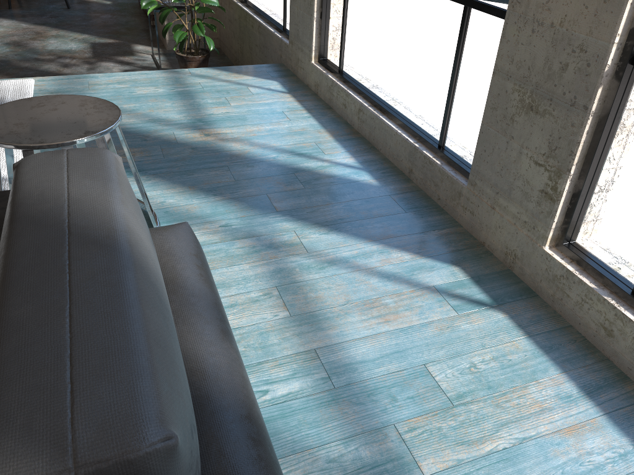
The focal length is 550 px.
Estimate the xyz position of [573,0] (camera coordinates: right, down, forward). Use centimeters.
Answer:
(74, -69, 159)

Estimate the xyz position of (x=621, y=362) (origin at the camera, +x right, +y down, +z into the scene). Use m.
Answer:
(0.91, 0.37, 1.63)

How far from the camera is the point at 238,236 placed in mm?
2138

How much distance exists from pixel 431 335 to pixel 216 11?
5191mm

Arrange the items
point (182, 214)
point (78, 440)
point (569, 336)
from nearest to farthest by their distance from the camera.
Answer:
point (78, 440) < point (569, 336) < point (182, 214)

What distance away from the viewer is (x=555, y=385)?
1.58 meters

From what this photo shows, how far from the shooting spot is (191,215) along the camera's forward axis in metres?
2.25

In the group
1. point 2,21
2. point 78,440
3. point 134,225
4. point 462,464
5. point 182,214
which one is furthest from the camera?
point 2,21

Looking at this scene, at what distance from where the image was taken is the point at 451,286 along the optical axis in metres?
1.94

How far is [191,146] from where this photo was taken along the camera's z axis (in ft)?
9.21

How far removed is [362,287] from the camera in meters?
1.91

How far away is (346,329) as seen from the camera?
1.73m

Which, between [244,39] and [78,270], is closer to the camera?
[78,270]

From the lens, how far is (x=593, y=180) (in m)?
1.71

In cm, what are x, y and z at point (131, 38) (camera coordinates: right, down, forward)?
(-211, -226, 623)

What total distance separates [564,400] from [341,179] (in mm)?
1410

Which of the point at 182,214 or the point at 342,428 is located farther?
the point at 182,214

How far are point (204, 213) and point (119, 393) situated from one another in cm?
169

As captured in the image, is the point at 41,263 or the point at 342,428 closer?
the point at 41,263

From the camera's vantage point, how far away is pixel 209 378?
1.04 meters

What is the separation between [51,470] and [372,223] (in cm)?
182

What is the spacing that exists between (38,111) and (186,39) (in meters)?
3.20

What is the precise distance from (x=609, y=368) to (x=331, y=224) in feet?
3.64
